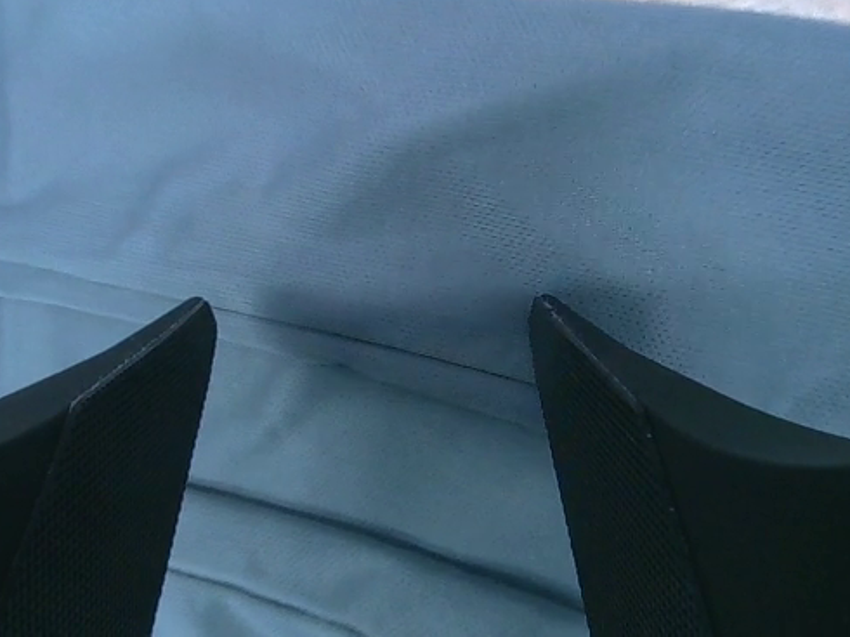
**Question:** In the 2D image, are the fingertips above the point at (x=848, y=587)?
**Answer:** yes

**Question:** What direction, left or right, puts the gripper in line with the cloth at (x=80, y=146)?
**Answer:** left

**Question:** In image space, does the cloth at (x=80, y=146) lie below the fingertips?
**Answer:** no

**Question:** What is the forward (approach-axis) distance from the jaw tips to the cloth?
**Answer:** 5.7 centimetres

